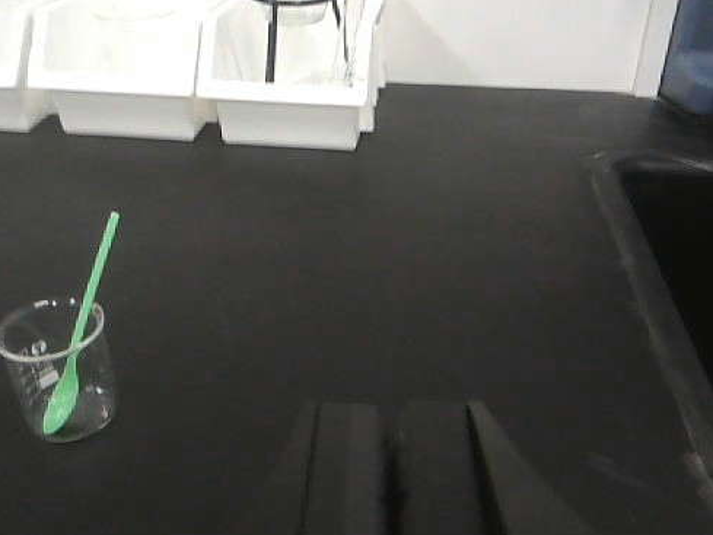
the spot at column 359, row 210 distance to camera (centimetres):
58.8
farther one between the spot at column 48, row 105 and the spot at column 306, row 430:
spot at column 48, row 105
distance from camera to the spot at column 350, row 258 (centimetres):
52.7
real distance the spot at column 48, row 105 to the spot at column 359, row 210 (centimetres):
36.5
